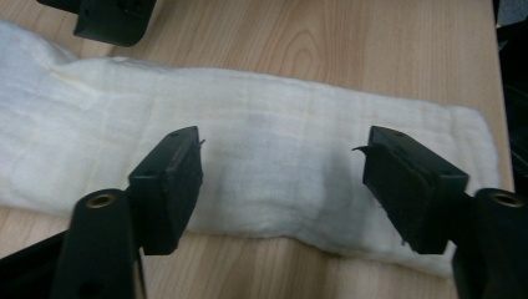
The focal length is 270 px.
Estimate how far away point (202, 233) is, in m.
0.11
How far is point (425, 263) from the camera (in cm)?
11.2
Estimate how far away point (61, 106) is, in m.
0.12
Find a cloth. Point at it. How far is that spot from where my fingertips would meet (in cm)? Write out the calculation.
Where the fingertips would meet: at (288, 154), depth ≈ 11.2 cm
Cloth: at (268, 150), depth ≈ 12.1 cm
Ahead = object depth − fingertip depth = 12.1 − 11.2 = 0.9 cm
Right of the fingertips ≈ -0.8 cm
Down from the fingertips ≈ -0.2 cm
Straight-line distance = √(ahead² + right² + down²) = √(0.9² + (-0.8)² + (-0.2)²) = 1.2 cm
